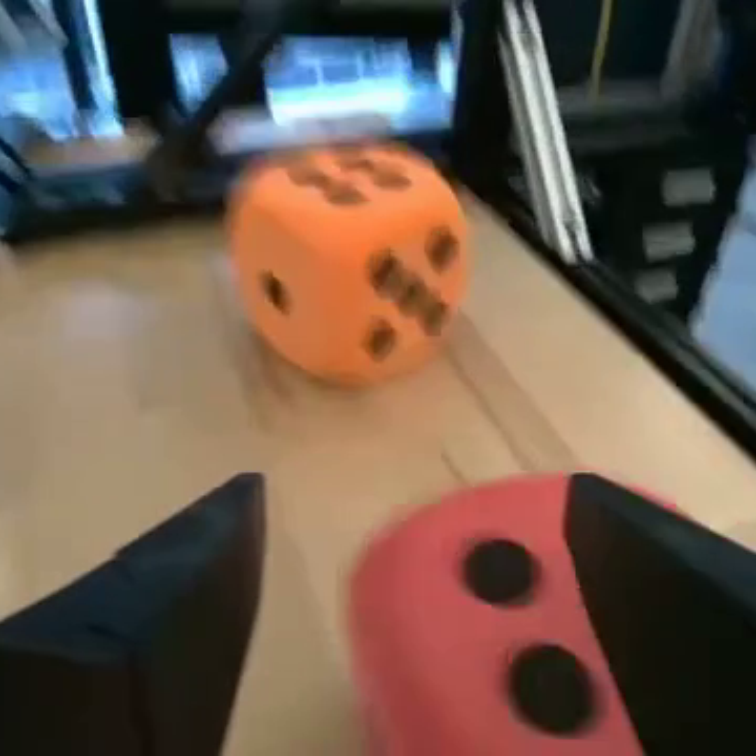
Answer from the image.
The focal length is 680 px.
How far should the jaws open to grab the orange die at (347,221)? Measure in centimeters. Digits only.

10.1

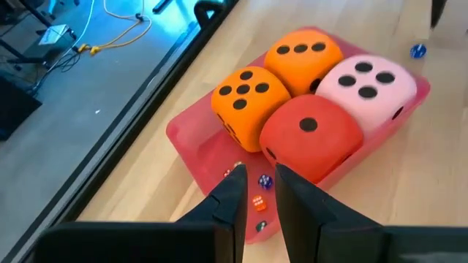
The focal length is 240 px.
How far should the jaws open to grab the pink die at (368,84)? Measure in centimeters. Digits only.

8.4

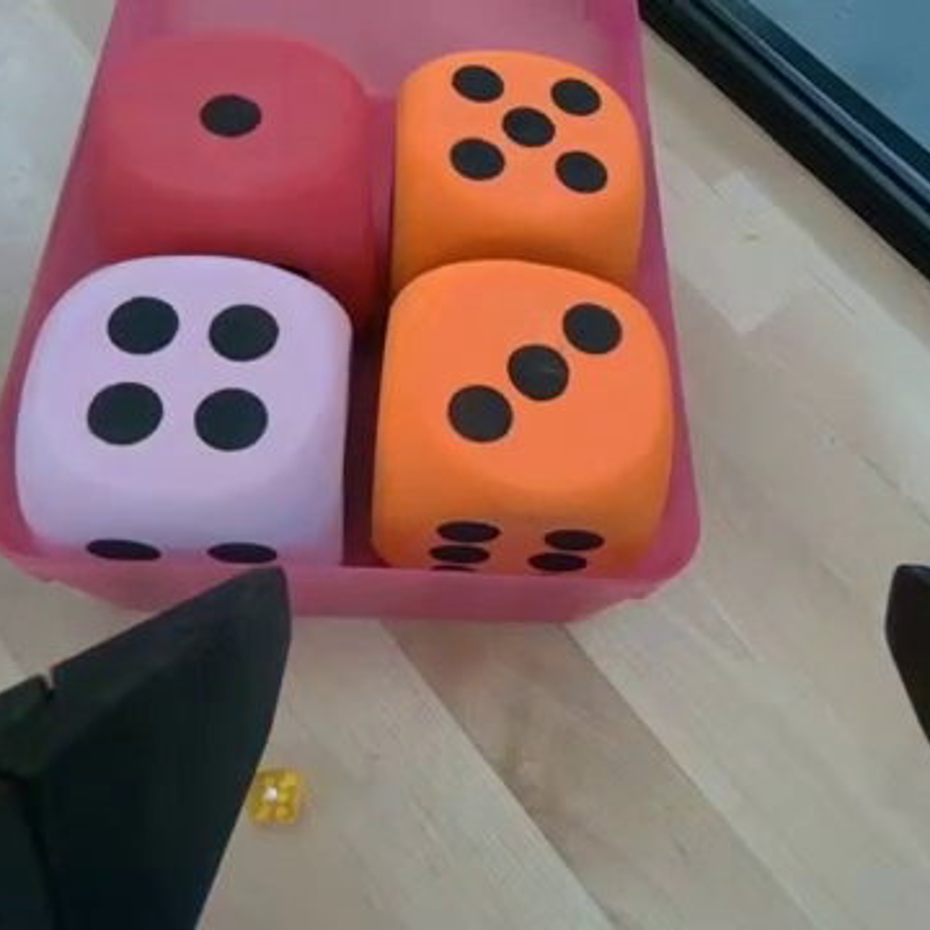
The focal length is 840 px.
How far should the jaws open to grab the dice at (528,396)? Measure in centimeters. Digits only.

7.7

